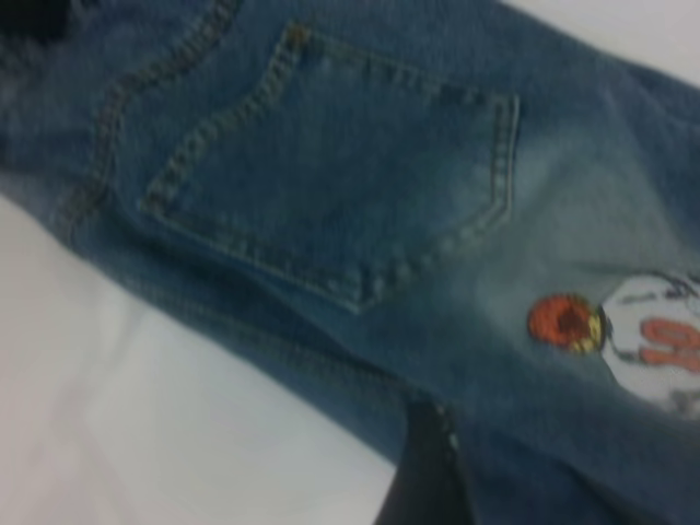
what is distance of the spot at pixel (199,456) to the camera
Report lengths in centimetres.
27.4 centimetres.
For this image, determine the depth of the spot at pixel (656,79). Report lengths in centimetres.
30.3 centimetres.
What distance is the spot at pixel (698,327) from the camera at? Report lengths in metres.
0.261 metres.
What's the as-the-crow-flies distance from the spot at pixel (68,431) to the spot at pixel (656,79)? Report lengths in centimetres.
30.2 centimetres.
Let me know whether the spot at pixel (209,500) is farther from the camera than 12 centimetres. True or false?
True.
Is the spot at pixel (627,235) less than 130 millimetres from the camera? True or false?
False.
